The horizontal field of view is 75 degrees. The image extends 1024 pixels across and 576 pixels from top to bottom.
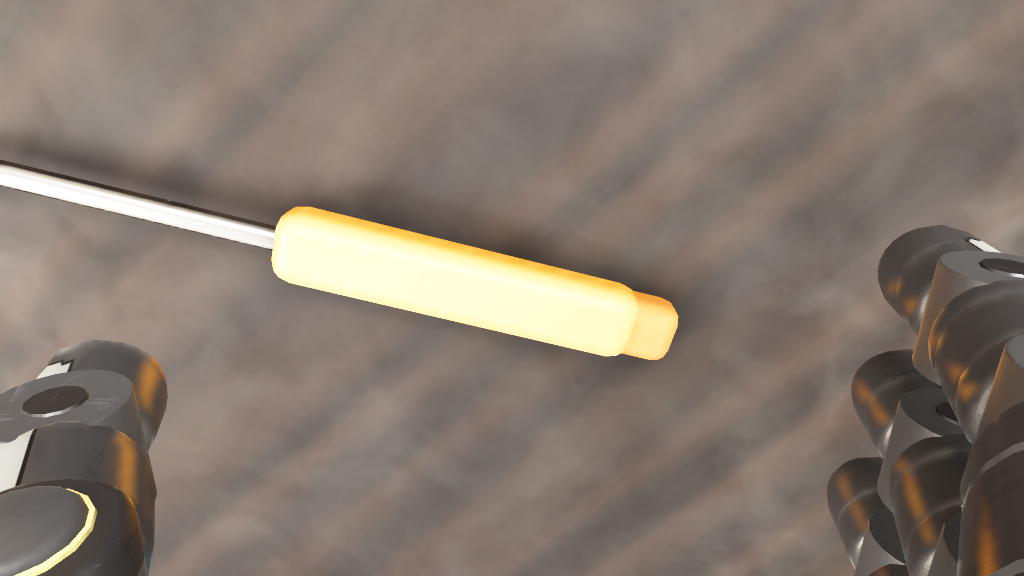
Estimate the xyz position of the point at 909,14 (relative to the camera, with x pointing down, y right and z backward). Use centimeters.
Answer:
(-8.9, 13.0, -21.8)

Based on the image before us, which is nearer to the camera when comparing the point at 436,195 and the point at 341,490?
the point at 436,195

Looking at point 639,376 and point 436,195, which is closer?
point 436,195

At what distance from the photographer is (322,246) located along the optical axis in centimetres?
22.0

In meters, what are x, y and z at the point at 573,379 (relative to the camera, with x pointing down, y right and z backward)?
(0.036, 0.024, -0.266)

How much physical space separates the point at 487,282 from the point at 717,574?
0.184 metres

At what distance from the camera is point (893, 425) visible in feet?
0.446

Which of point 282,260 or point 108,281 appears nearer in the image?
point 282,260

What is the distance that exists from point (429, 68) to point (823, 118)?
0.444 ft

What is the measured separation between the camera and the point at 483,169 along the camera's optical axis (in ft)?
0.767

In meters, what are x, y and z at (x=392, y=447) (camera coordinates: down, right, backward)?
(0.066, -0.049, -0.276)

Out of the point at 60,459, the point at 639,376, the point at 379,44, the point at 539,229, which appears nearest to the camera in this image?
the point at 60,459

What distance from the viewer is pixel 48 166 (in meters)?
0.231

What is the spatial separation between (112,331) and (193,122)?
90 millimetres

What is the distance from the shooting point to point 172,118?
22.6 cm

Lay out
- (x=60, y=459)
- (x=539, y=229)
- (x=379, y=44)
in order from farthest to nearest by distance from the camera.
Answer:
(x=539, y=229) → (x=379, y=44) → (x=60, y=459)

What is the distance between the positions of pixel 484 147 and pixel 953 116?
0.531 feet

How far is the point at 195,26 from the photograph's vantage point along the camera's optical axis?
8.47 inches

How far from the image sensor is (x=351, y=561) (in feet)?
0.977

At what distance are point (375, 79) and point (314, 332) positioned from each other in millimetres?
98

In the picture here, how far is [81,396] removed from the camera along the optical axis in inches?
4.95

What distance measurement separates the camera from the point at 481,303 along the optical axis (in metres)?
0.229

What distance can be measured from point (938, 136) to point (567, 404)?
16.5cm
